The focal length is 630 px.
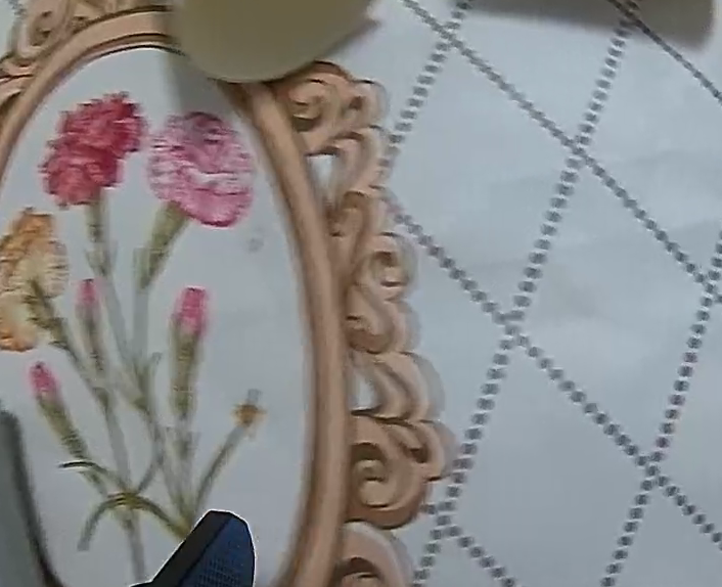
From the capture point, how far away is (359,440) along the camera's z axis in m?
0.194

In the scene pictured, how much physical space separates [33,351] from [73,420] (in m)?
0.032

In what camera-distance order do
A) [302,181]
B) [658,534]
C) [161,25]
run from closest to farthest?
[658,534] < [302,181] < [161,25]

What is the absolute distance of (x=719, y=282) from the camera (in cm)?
18.3

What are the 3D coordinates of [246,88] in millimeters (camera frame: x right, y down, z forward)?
(-44, -74, 220)

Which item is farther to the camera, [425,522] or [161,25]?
[161,25]

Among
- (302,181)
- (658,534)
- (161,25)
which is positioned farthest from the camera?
(161,25)

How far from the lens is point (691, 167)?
0.625 ft

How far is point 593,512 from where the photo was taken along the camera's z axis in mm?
179

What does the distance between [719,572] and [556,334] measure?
98mm

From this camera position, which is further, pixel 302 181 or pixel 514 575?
pixel 302 181

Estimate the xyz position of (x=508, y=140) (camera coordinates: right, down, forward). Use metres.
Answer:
(0.047, -0.051, 0.202)

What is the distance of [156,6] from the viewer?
23.5 centimetres

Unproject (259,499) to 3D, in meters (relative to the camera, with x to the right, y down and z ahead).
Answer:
(-0.035, 0.065, 0.197)

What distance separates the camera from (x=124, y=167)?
223 mm

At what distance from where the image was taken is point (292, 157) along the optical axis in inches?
8.33

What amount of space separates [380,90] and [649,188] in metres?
0.098

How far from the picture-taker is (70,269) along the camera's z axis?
8.71 inches

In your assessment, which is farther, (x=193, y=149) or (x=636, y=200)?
(x=193, y=149)

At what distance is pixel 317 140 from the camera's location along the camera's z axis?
212 millimetres

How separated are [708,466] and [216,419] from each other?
0.531 feet

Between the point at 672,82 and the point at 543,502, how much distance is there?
0.501 ft

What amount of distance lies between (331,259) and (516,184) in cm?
6.4
